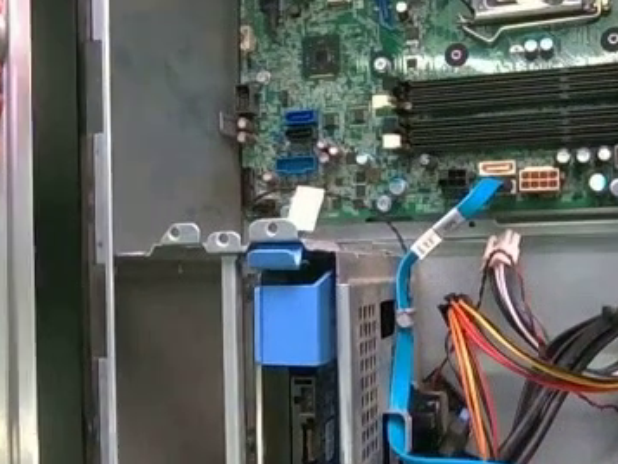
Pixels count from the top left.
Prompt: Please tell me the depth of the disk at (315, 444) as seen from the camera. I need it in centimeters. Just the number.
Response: 22.6

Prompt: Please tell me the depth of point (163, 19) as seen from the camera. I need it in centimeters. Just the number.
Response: 32.7

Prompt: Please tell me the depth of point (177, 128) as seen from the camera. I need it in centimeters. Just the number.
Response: 33.3

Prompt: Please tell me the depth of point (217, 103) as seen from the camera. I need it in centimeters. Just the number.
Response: 37.1

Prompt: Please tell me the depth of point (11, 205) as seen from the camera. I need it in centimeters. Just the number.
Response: 46.2

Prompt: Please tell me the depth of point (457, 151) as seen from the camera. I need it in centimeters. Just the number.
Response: 34.6

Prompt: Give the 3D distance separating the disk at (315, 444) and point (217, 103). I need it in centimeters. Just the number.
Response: 20.7

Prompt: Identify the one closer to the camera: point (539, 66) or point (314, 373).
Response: point (314, 373)

